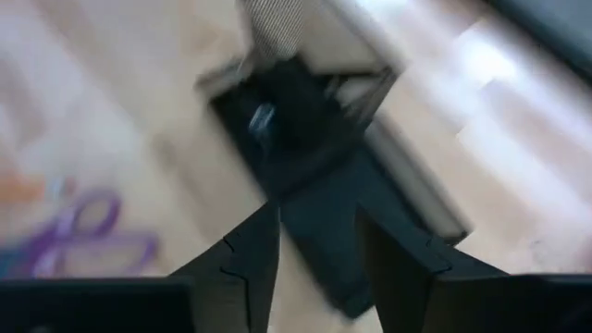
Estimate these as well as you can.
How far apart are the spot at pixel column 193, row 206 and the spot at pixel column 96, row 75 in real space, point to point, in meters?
It comes to 0.160 meters.
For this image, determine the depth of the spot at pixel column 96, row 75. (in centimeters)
I'd say 28.1 centimeters.
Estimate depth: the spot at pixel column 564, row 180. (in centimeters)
Somewhere near 26.6 centimeters.
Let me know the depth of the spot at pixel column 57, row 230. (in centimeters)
Looks like 23.7 centimeters.
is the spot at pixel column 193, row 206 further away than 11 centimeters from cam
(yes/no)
Yes
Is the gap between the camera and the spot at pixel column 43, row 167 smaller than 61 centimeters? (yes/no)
Yes
